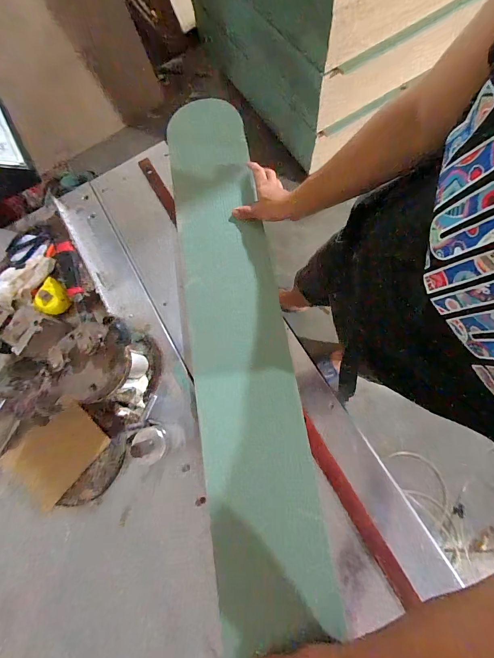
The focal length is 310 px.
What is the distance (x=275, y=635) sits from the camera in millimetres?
540

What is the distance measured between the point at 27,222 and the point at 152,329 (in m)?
0.430

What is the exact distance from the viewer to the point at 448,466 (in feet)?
4.534

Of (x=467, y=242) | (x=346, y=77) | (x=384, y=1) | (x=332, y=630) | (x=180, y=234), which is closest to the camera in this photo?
(x=467, y=242)

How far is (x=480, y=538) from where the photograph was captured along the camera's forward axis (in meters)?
1.255

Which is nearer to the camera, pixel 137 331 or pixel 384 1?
pixel 137 331

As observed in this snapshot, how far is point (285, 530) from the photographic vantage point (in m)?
0.574

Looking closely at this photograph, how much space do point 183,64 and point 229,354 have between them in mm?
1535

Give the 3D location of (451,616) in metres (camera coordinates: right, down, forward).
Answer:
(0.214, 0.298, 0.355)

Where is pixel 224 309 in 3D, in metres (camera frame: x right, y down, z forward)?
(-0.050, -0.046, 0.679)

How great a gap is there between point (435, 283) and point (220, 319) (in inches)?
18.28

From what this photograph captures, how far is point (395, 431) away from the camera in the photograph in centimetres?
148.6

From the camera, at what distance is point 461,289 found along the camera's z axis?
0.247 meters

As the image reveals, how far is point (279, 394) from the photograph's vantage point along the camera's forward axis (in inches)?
25.18

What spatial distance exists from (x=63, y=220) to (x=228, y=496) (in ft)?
2.208

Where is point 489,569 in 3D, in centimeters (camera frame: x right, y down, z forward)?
(87.9, 86.1, 121.0)

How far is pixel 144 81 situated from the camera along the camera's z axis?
1.459 metres

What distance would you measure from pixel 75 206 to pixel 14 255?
0.177 m

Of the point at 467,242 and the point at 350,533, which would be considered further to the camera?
the point at 350,533

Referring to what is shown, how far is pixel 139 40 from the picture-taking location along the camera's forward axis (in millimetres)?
1322

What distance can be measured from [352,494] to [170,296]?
0.519 meters

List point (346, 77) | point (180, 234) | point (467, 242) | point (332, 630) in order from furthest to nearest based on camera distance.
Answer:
point (346, 77) > point (180, 234) > point (332, 630) > point (467, 242)

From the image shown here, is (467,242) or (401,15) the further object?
(401,15)
